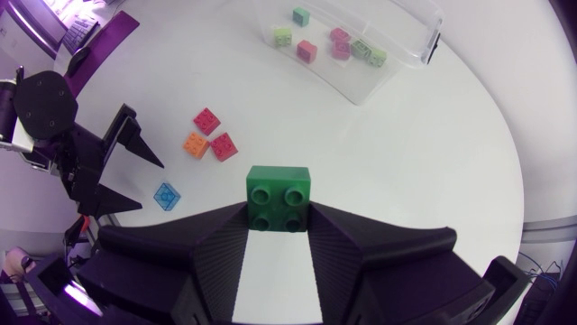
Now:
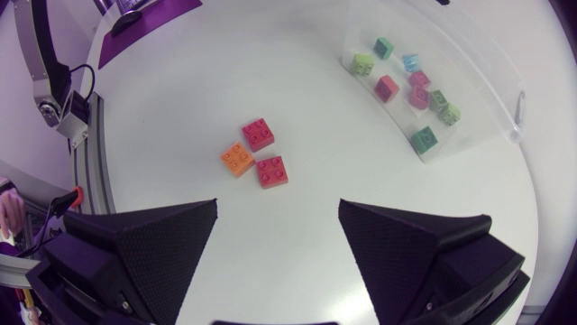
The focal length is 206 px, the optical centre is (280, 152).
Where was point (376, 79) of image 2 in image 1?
[296, 46]
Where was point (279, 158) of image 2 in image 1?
[225, 134]
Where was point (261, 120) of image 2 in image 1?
[206, 109]
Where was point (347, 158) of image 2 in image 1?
[283, 119]
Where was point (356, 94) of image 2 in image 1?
[282, 64]
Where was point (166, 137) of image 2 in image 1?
hidden
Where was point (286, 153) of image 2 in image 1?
[232, 130]
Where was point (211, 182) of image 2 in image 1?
[181, 169]
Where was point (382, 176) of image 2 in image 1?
[318, 126]
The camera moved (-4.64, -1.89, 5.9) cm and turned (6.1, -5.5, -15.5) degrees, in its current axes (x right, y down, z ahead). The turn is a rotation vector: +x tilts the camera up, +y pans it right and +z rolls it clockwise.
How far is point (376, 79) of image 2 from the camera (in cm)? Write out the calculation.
In image 1: (296, 46)
Lens distortion: too large to triangulate
Depth ≈ 26.9 cm
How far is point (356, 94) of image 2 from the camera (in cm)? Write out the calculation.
In image 1: (282, 64)
Lens distortion: too large to triangulate
Depth ≈ 30.3 cm
